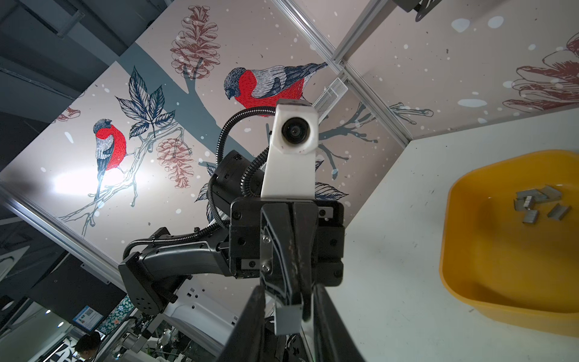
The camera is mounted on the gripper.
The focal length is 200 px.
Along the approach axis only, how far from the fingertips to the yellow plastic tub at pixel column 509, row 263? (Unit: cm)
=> ~15.6cm
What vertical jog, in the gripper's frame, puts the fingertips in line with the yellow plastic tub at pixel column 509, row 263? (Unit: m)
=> 0.161m down
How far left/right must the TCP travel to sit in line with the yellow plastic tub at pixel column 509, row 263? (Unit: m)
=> 0.340m to the right
